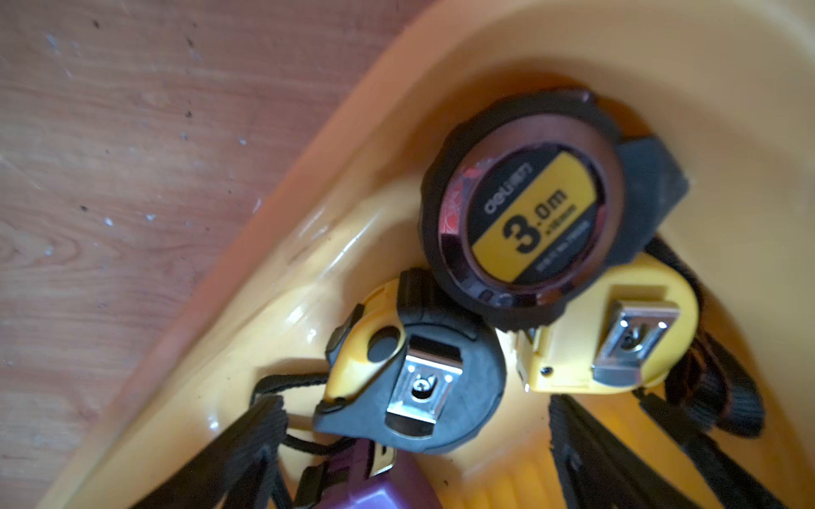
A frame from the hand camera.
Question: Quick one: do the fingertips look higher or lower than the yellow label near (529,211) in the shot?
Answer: In the shot, the fingertips appear lower than the yellow label near (529,211).

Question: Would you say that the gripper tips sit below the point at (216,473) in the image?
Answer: No.

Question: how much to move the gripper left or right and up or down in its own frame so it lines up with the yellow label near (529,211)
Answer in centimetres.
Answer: Move 3.1 cm right and 6.3 cm up.

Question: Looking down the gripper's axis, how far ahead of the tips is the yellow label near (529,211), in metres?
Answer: About 0.007 m, forward only.

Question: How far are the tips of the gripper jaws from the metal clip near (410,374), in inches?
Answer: My estimate: 0.5 in.

